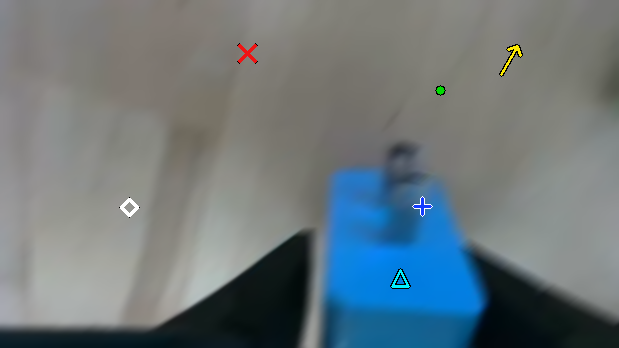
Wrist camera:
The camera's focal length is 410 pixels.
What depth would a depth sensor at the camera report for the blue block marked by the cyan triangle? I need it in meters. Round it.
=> 0.07
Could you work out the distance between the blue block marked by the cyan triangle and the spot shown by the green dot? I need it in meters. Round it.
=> 0.05
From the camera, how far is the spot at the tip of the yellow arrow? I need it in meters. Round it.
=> 0.09
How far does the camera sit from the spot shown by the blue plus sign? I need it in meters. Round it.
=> 0.08
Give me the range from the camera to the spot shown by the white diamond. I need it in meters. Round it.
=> 0.12
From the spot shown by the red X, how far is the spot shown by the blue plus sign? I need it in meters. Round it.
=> 0.05
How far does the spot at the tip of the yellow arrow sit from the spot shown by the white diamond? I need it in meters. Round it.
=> 0.11
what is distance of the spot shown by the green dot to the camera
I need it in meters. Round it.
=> 0.09
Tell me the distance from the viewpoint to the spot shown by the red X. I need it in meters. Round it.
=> 0.09
